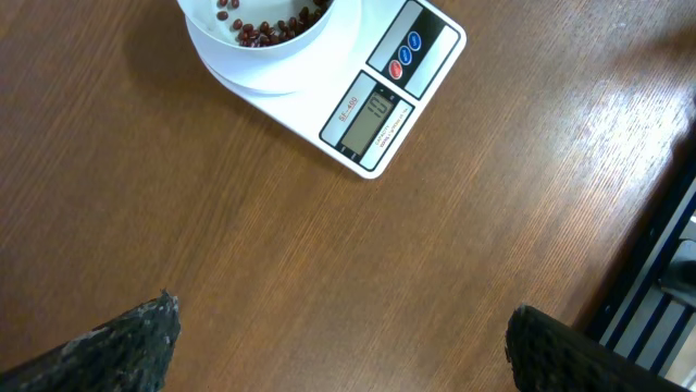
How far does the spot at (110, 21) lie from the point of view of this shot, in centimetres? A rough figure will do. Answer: About 32cm from the camera.
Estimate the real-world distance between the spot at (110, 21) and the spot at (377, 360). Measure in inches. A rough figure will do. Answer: Around 16in, point to point.
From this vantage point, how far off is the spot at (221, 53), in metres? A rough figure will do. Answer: Somewhere near 0.28m.
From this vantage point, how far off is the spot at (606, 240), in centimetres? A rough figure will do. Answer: About 31cm.
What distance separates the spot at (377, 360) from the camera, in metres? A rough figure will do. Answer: Its depth is about 0.31m.
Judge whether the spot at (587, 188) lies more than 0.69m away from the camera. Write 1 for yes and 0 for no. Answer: 0
